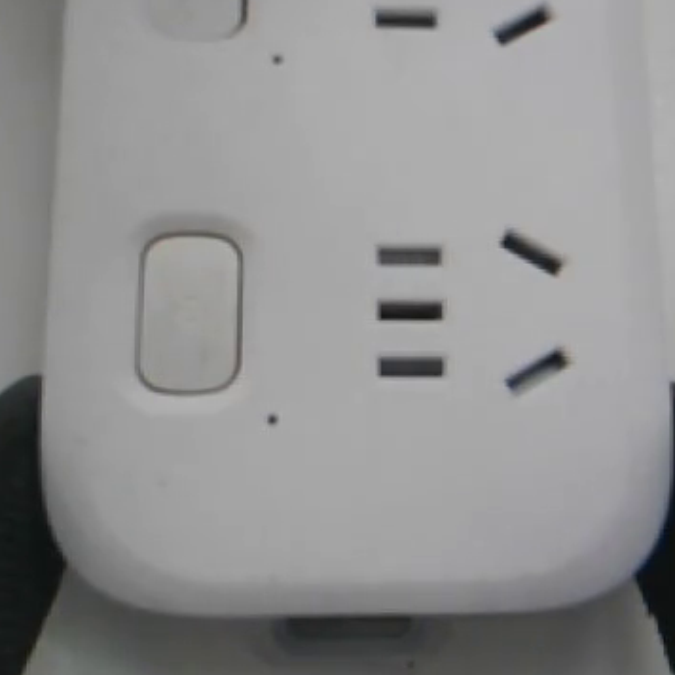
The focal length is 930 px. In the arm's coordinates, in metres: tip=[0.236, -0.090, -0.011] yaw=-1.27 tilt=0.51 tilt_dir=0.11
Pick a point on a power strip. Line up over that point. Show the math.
Power strip: at (351, 207)
Where the gripper would land: (360, 489)
Error right in the image ≈ -0.004 m
Error up in the image ≈ 0.032 m
Image right, in the arm's axes = (cos(yaw), sin(yaw)) = (cos(-1.27), sin(-1.27)) = (0.296, -0.955)
Image up, in the arm's axes = (-sin(yaw), cos(yaw)) = (0.955, 0.296)
Move = error right * image right + error up * image up = -0.004 * (0.296, -0.955) + 0.032 * (0.955, 0.296) = (0.029, 0.013) m
Target = tip + move = (0.236, -0.090) + (0.029, 0.013) = (0.265, -0.077) m
Length of the move = sqrt(0.029^2 + 0.013^2) = 0.032 m
Already lined up (within 0.02 m)? 0.032 >= 0.02, so no
